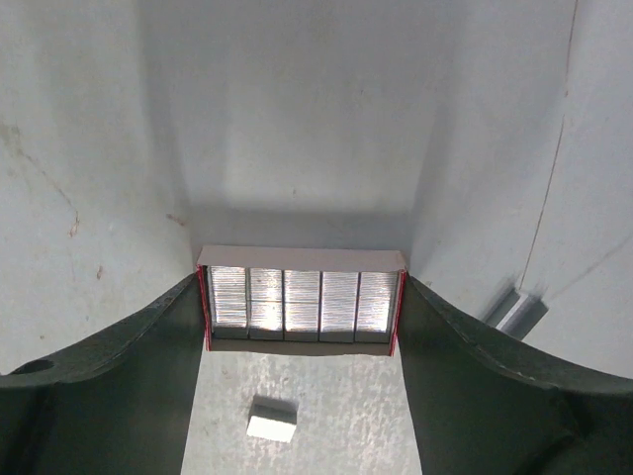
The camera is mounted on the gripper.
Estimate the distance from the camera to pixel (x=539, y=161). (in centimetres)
13.1 centimeters
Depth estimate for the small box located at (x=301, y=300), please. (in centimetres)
14.3 centimeters
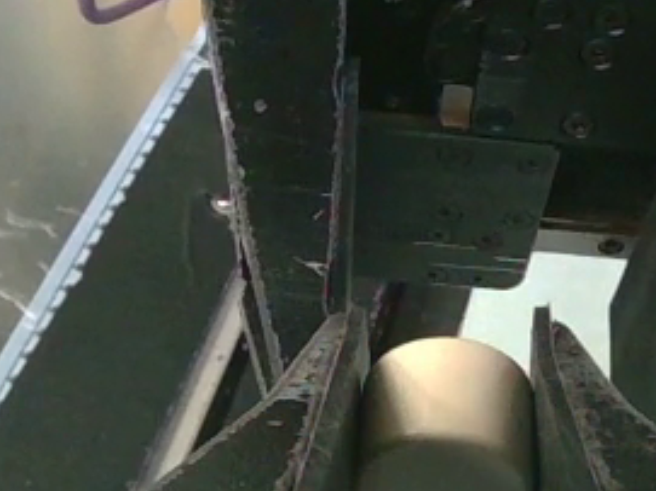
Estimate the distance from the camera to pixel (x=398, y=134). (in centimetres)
18.1 centimeters
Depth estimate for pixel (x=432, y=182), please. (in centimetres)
19.1 centimeters
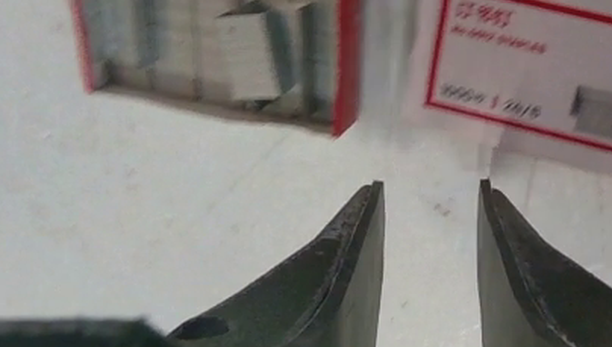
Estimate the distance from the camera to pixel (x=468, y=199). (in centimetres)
15.6 centimeters
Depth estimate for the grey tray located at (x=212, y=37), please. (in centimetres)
15.6 centimeters
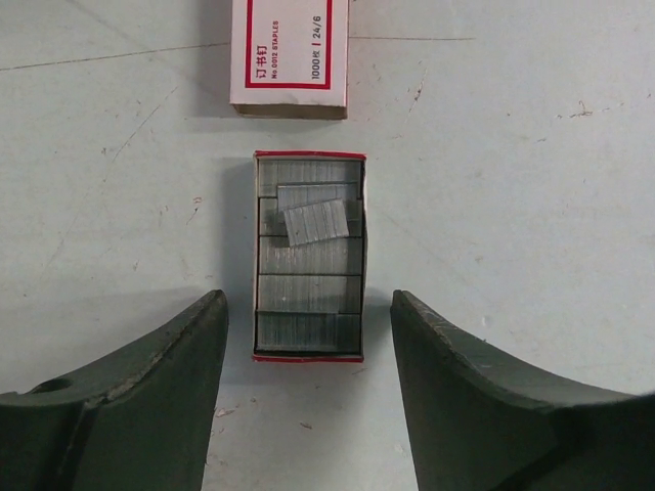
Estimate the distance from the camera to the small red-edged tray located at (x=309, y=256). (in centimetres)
14.2 centimeters
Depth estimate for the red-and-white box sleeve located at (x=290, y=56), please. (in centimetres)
13.8 centimeters
